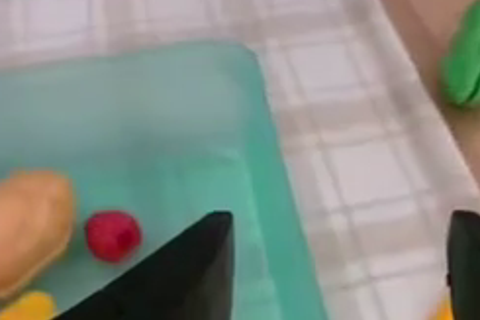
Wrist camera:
the red cherry near column 112, row 232 width (real)	0.9 inches
distance from camera to the red cherry near column 112, row 232	10.7 inches
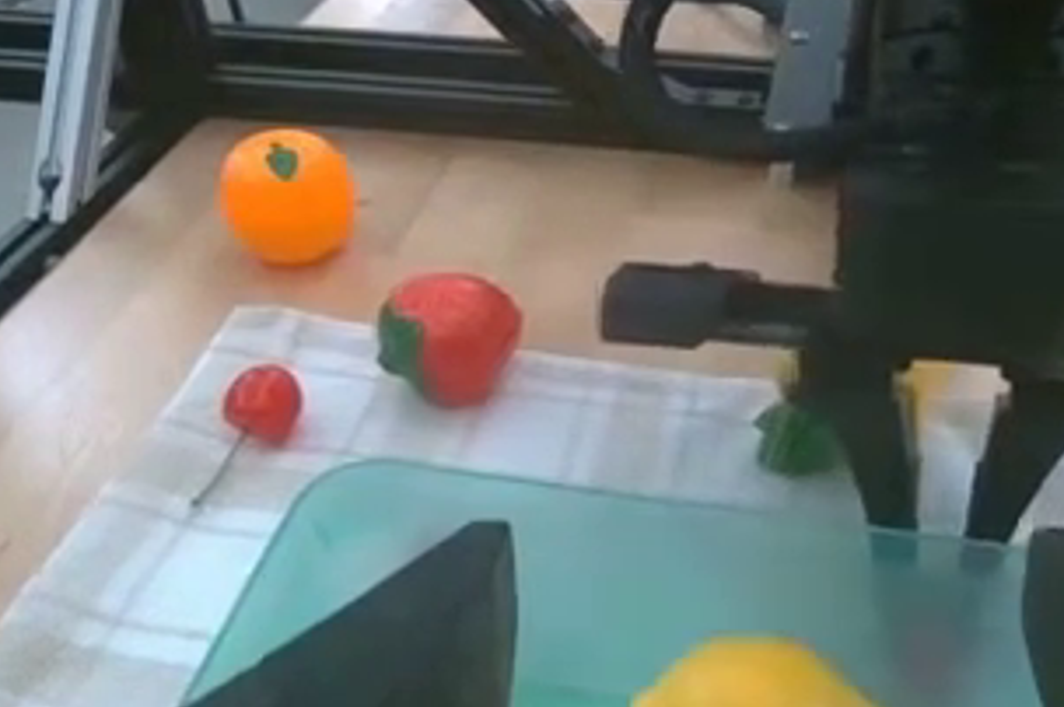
the orange near column 285, row 176 width (real)	2.0 inches
distance from camera to the orange near column 285, row 176	17.3 inches
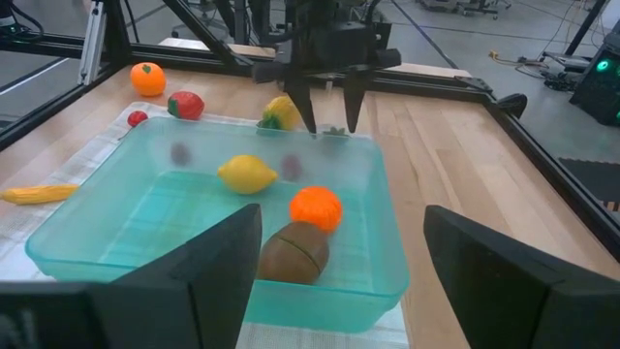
the lemon near column 246, row 174 width (real)	1.8 inches
distance from camera to the orange near column 147, row 77	19.4 inches
